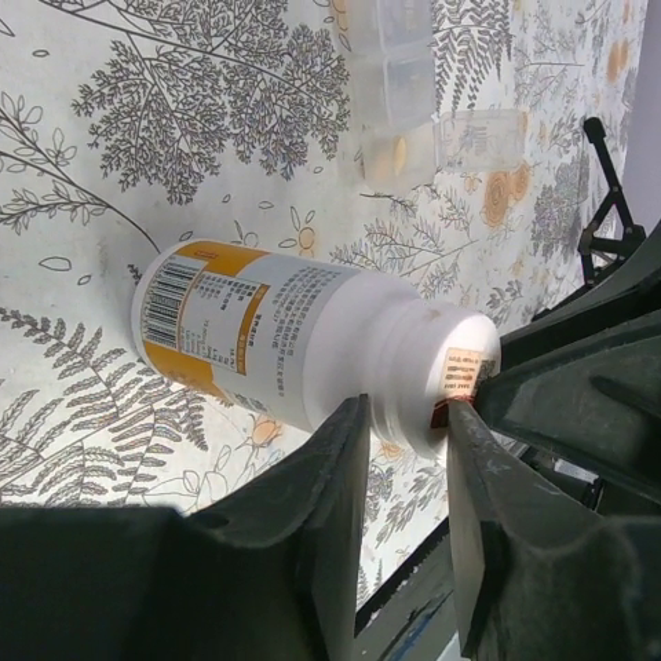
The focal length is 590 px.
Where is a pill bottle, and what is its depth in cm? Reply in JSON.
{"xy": [278, 331], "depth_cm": 15.2}
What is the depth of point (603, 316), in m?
0.190
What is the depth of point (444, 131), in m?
0.325
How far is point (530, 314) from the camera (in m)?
0.521
